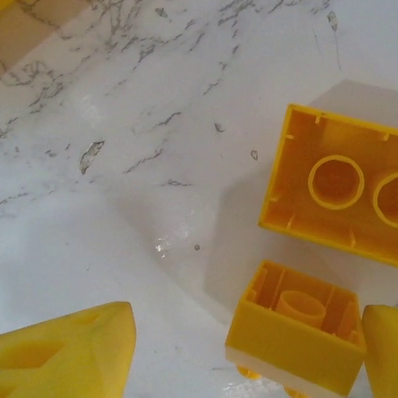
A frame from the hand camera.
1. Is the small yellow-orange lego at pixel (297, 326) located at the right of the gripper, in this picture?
Yes
